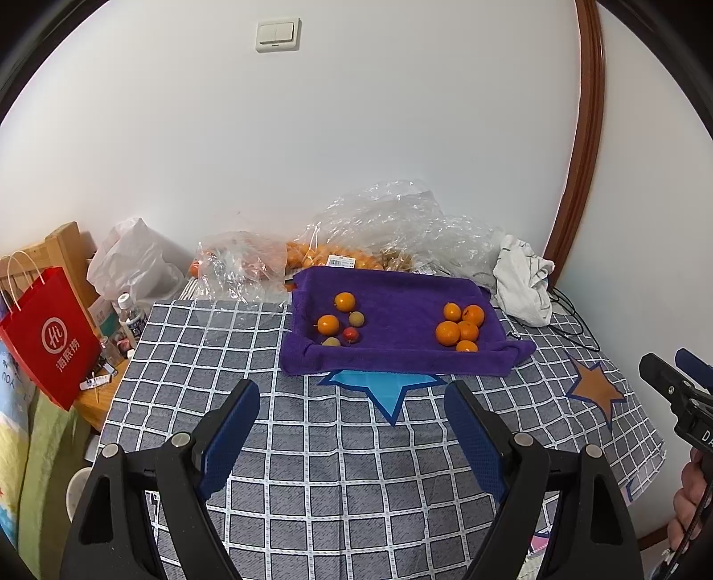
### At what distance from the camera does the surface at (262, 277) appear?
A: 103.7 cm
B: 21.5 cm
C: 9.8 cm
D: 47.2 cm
D

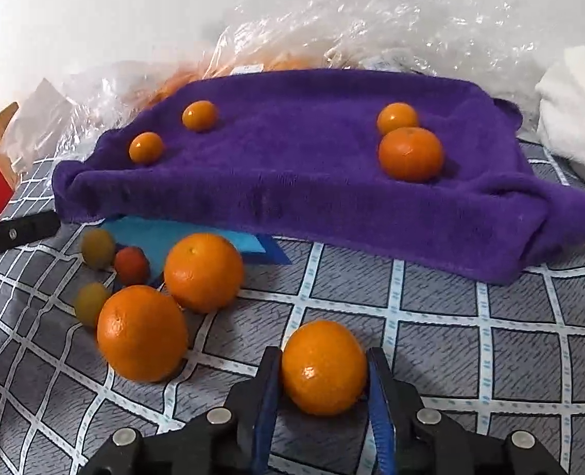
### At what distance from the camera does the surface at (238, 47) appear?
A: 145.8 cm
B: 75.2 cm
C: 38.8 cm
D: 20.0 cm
C

